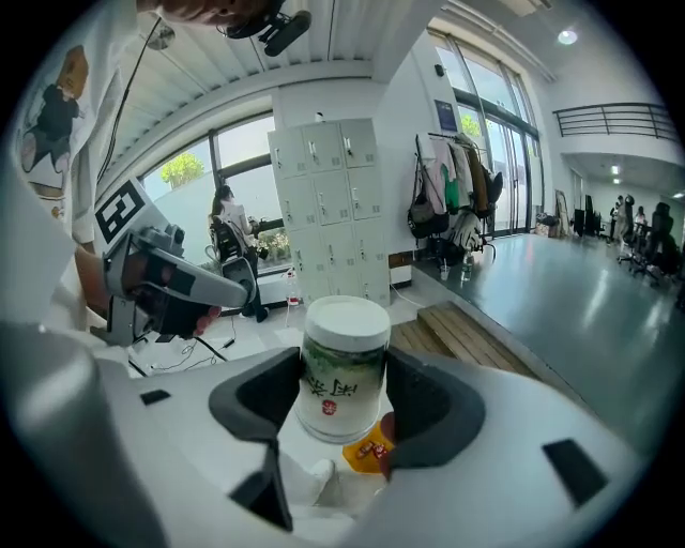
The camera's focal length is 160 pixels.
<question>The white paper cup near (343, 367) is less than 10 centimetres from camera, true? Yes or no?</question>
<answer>Yes.</answer>
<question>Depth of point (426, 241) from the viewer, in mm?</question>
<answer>In this image, the depth of point (426, 241) is roughly 2019 millimetres.</answer>
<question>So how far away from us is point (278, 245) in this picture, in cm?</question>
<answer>The estimated depth of point (278, 245) from the camera is 215 centimetres.</answer>
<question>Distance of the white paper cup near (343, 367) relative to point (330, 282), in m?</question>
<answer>The 3D distance between point (330, 282) and the white paper cup near (343, 367) comes to 1.50 metres.</answer>
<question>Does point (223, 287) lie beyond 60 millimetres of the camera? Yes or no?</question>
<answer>Yes.</answer>
